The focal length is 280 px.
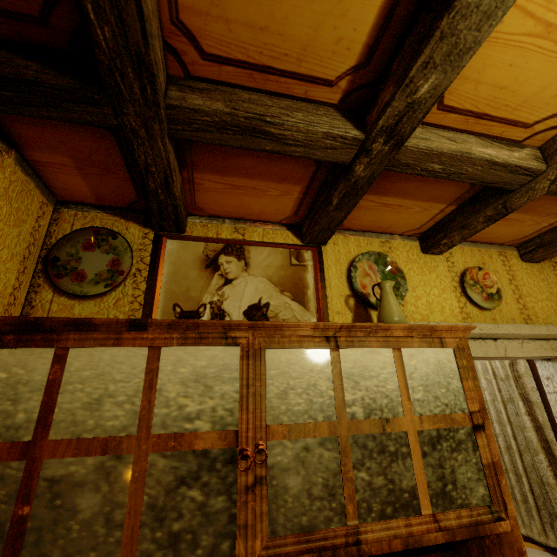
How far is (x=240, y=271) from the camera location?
1530 millimetres

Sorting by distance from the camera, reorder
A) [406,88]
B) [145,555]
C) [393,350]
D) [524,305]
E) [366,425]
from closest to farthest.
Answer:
[145,555]
[406,88]
[366,425]
[393,350]
[524,305]

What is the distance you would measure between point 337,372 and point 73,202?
5.09 ft

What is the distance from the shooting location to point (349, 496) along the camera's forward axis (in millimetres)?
851

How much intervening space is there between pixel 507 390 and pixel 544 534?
1.20 metres

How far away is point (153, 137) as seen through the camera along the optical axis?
37.7 inches

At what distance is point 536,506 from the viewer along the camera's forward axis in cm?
255

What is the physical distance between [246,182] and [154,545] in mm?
1320

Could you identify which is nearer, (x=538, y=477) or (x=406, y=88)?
(x=406, y=88)

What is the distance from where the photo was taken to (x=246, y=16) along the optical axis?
76cm

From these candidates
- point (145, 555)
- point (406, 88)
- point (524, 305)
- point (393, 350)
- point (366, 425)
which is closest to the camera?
point (145, 555)

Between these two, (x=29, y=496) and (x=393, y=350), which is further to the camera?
(x=393, y=350)

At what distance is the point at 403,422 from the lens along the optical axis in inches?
38.2

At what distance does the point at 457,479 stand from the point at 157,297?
55.2 inches

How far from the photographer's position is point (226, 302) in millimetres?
1449

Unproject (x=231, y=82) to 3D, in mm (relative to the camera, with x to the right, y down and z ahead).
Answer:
(-156, -646, 917)

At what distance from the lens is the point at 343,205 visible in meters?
1.36

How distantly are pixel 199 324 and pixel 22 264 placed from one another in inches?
35.8

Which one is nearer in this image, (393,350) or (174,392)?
(174,392)

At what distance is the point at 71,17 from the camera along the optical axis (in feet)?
2.45

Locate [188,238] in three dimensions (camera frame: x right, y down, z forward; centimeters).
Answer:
(-49, -22, 152)

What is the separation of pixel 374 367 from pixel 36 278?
5.07ft

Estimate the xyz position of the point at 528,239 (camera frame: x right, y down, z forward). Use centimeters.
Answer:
(180, -28, 201)
